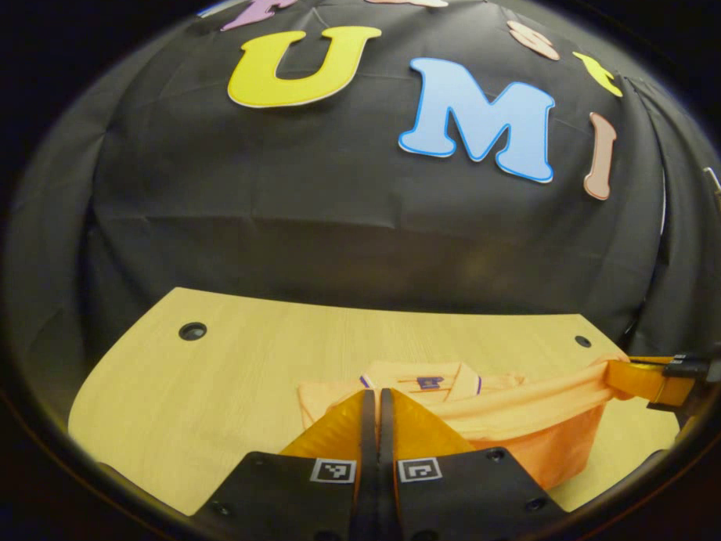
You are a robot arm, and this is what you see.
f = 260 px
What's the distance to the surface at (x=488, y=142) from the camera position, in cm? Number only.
45.6
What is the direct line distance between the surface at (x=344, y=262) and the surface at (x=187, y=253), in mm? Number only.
428
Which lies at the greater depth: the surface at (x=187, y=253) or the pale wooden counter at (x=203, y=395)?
surface at (x=187, y=253)
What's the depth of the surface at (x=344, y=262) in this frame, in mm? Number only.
559
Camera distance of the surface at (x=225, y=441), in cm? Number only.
20.2
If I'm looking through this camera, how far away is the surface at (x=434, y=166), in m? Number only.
0.483
